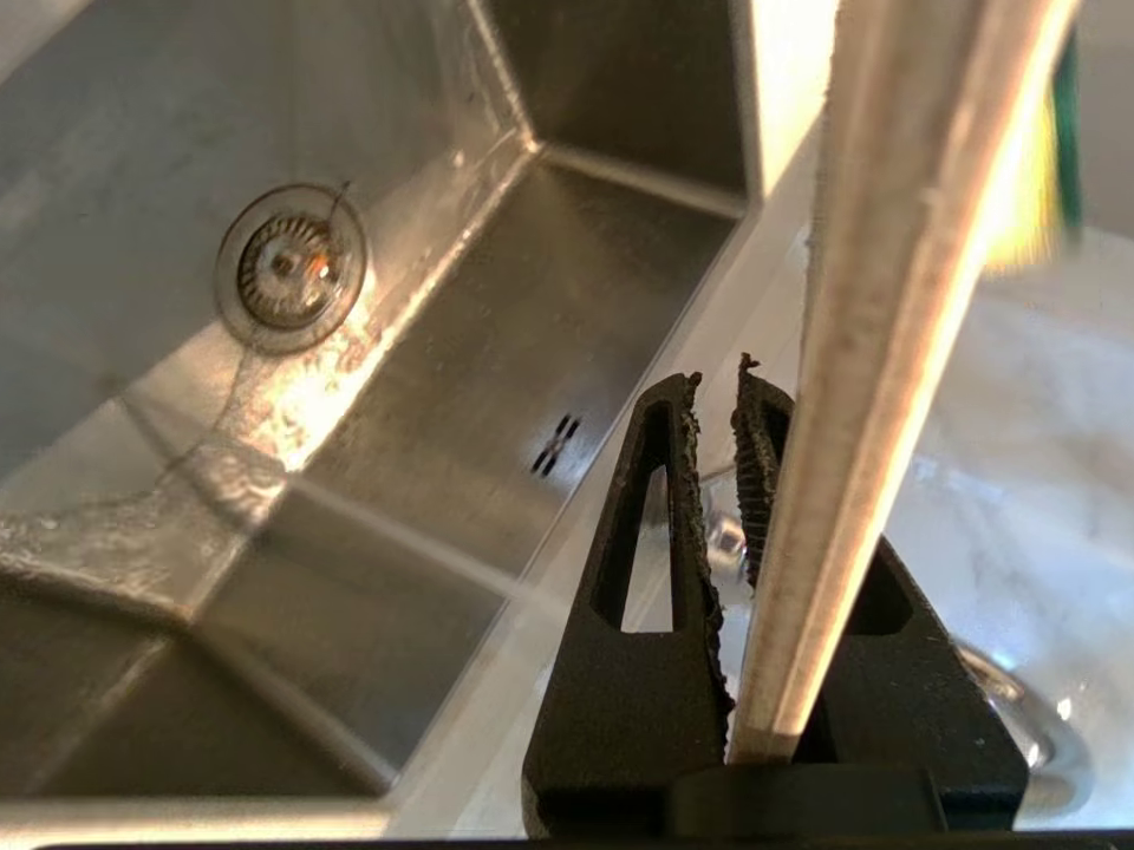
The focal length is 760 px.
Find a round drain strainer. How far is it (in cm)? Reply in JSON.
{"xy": [292, 261], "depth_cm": 47.7}
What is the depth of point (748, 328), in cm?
67.1
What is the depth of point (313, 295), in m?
0.50
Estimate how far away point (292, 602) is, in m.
0.50
